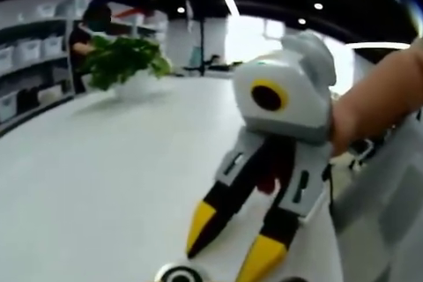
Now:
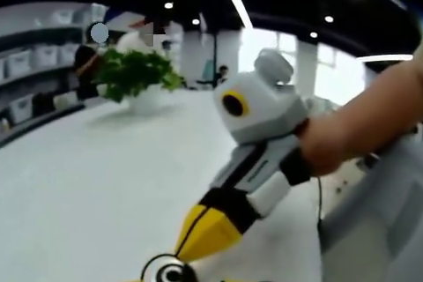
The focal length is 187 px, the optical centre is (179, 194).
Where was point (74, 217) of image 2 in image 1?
[64, 216]
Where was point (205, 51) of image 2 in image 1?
[192, 38]
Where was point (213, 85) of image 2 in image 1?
[201, 72]
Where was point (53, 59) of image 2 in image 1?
[36, 53]
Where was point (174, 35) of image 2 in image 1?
[159, 24]
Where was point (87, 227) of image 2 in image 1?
[80, 227]
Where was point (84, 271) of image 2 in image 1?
[81, 281]
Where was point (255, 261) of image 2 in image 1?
hidden
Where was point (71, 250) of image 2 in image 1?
[64, 256]
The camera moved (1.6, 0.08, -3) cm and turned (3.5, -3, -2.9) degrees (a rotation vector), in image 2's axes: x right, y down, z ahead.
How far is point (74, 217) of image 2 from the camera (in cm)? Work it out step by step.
In image 1: (64, 216)
Lens distortion: too large to triangulate
Depth by eye ≈ 24.1 cm
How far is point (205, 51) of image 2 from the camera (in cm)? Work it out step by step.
In image 1: (192, 38)
Lens distortion: too large to triangulate
Depth by eye ≈ 365.3 cm
